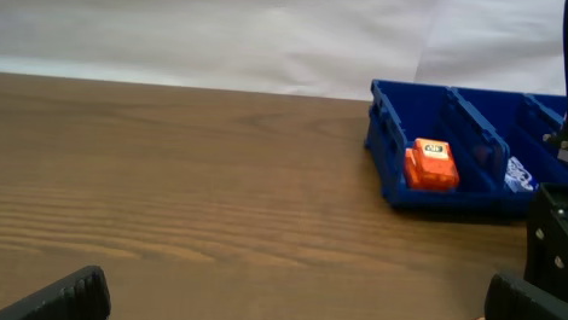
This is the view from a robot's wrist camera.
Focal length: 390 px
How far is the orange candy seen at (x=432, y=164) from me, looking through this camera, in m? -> 0.390 m, roughly.
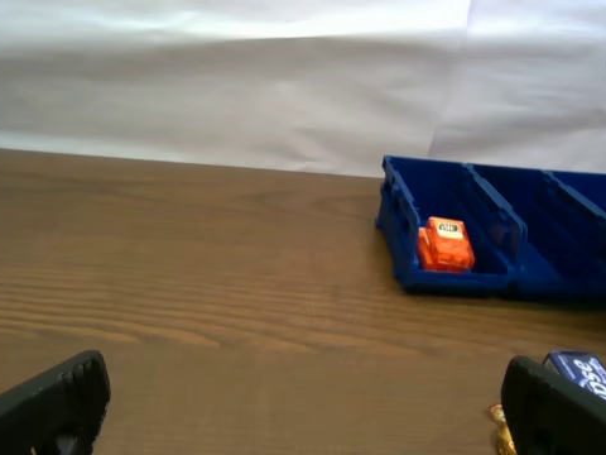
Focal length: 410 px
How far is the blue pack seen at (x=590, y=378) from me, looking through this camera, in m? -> 0.294 m, roughly.
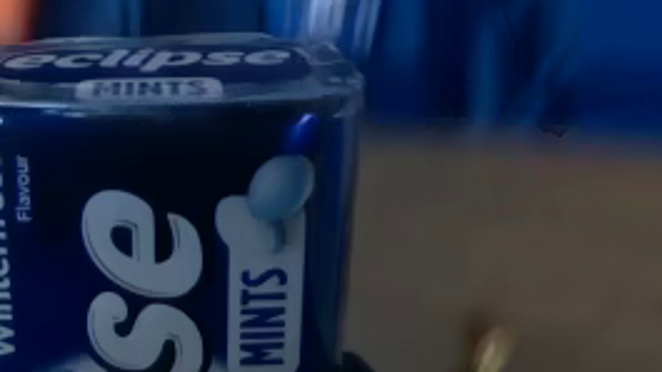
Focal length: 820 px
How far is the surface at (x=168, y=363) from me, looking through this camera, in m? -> 0.077 m, roughly.
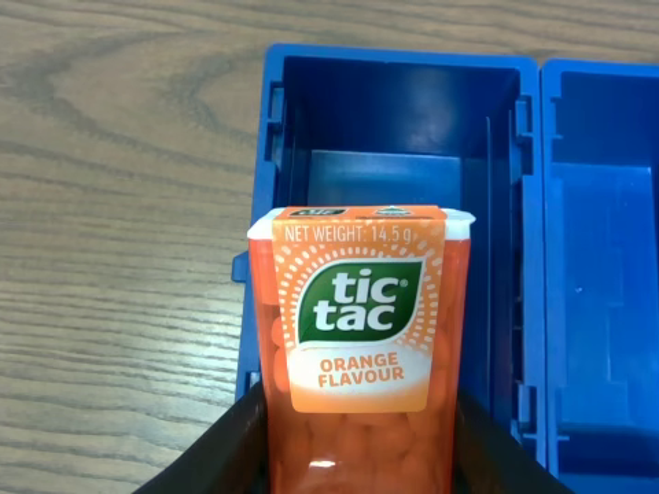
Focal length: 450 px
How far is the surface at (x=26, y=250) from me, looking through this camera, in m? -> 0.241 m, roughly.
